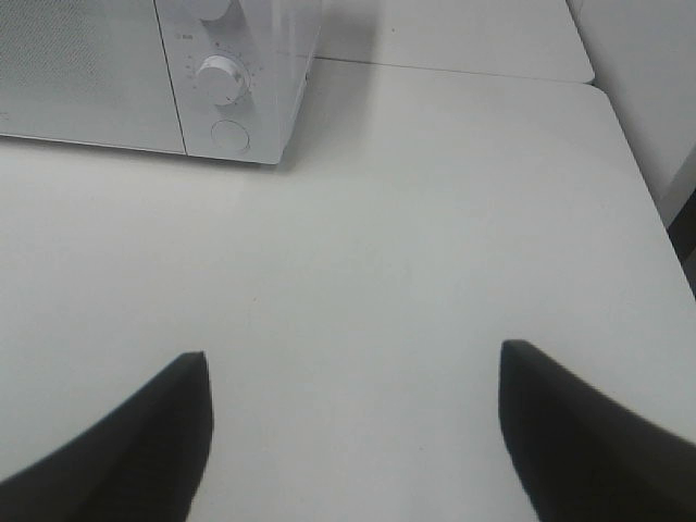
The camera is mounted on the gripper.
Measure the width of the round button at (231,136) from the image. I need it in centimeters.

It's about 3 cm across.

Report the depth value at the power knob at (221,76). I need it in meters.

0.45 m from the camera.

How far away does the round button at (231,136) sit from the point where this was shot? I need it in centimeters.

Roughly 51 cm.

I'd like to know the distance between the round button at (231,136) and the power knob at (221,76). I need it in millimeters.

Around 76 mm.

